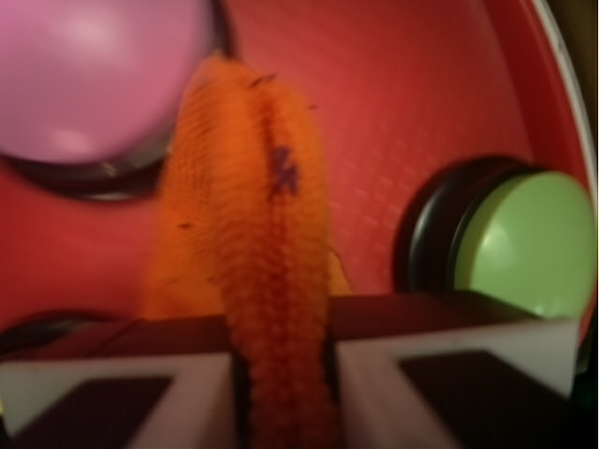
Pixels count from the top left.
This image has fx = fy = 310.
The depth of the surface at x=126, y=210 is 95mm.
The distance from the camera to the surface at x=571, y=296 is 100mm.
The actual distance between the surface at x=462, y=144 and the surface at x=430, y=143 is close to 15mm.
